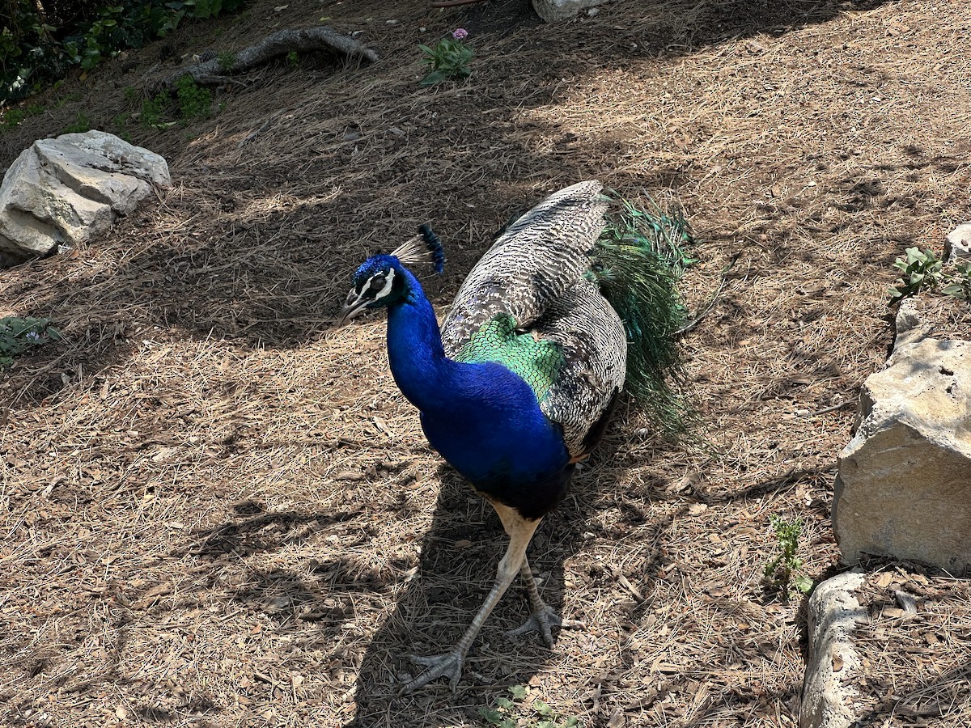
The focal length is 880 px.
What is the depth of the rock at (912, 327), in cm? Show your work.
Endpoints: (916, 297), (893, 351)
Physical size ≈ 22.1 cm
Size in the image = √((916 − 893)² + (351 − 297)²) = 59 px
Depth = focal length × physical size / size in the image = 880 × 22.1 / 59 = 329.6 cm
